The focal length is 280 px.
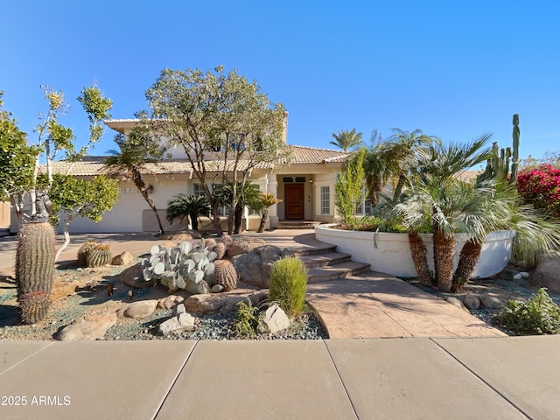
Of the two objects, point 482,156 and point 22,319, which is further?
point 482,156

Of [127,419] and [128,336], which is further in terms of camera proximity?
[128,336]

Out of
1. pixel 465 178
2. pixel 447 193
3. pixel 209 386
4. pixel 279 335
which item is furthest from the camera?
pixel 465 178

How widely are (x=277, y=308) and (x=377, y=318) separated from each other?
1.62 m

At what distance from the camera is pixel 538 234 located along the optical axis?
6.55 m

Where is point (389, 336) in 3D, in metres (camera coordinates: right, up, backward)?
(1.53, -1.76, -3.89)

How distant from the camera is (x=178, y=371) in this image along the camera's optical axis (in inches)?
122

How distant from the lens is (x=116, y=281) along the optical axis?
6.38 m

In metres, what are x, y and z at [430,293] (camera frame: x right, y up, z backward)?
(3.16, -1.75, -5.85)

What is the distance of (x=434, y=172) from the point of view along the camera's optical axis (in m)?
6.63

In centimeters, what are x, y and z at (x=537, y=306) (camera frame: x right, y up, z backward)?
(389, -146, -421)

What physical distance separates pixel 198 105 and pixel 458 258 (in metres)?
9.72

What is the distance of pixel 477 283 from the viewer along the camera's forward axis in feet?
21.9

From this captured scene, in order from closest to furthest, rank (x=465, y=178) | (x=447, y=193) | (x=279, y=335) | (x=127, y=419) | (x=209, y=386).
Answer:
1. (x=127, y=419)
2. (x=209, y=386)
3. (x=279, y=335)
4. (x=447, y=193)
5. (x=465, y=178)

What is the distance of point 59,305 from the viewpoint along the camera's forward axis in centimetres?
523

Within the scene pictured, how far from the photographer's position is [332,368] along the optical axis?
3.13 m

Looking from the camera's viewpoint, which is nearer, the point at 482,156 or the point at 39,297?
the point at 39,297

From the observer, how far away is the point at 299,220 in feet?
63.0

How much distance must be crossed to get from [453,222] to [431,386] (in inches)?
157

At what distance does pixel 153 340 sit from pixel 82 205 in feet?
14.2

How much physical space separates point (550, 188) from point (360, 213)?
9457mm

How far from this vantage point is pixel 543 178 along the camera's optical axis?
7883mm

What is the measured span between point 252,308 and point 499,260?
6919 millimetres
